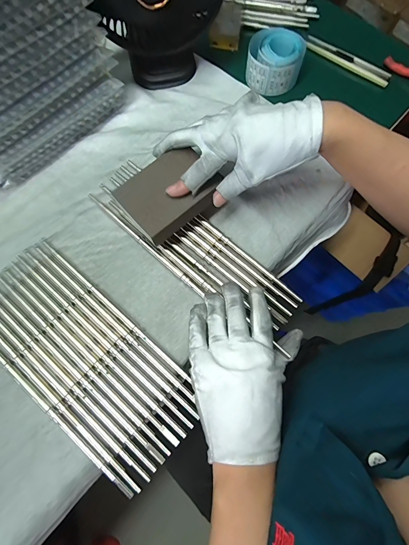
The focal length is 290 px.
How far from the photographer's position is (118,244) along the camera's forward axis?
0.333 m

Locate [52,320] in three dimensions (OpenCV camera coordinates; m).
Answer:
(-0.160, 0.051, 0.305)

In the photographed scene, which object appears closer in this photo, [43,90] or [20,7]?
[20,7]

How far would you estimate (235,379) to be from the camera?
239mm

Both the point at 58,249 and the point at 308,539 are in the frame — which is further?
the point at 58,249

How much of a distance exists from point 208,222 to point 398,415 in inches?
9.48

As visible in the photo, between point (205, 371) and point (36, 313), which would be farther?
point (36, 313)

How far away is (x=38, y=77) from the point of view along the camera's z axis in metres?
0.283

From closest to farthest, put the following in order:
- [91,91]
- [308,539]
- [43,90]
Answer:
[308,539]
[43,90]
[91,91]

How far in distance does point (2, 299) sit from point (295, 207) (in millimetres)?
344

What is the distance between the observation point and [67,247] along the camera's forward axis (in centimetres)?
33.4

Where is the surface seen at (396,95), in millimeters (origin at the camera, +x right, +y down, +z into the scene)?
(255, -235, 384)

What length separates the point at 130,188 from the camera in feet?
0.966

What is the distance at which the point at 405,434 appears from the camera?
0.186 m

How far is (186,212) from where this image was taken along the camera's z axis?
28.9cm

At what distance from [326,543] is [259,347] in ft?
0.423

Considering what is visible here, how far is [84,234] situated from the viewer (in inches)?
13.40

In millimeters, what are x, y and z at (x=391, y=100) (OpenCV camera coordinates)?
(252, -232, 389)

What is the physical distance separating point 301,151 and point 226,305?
0.153 m

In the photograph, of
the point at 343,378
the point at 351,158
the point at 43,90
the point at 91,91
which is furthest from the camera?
the point at 91,91

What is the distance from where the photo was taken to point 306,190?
1.142 feet

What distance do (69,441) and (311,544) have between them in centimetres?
21.6

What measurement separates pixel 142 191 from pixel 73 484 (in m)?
0.286
